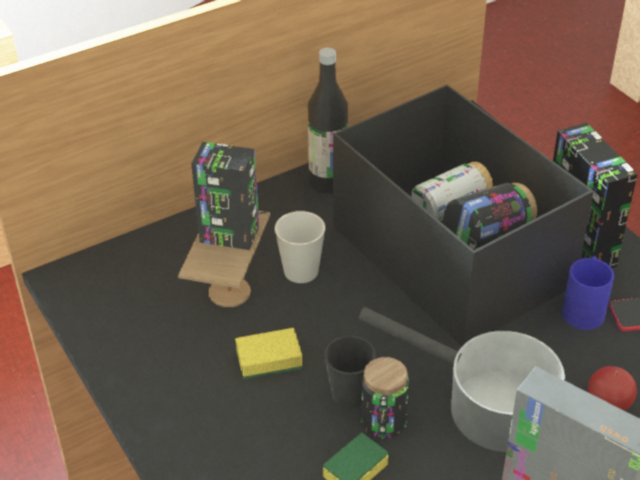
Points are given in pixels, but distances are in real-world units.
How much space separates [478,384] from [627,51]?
95.09 inches

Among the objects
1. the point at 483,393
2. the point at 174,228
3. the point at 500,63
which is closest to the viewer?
the point at 483,393

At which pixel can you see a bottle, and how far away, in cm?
(325, 122), 212.8 cm

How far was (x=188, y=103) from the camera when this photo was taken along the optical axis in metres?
2.062

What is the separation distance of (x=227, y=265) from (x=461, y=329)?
40.6cm

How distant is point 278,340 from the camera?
75.24 inches

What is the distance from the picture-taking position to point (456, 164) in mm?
2206

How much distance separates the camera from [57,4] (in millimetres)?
3998

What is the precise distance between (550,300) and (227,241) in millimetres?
578

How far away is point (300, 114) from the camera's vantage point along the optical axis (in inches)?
87.59

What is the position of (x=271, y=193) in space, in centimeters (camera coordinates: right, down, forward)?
(-9.5, -9.1, 224.6)

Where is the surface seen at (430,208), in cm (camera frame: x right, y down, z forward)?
(19.2, -5.5, 199.7)

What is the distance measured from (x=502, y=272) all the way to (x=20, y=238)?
0.849 m

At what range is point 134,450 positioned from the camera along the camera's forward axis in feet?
5.869

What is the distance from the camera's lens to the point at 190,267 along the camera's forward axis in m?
1.916

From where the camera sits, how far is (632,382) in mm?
1804

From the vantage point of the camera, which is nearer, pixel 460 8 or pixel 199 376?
pixel 199 376

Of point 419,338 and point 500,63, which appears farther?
point 500,63
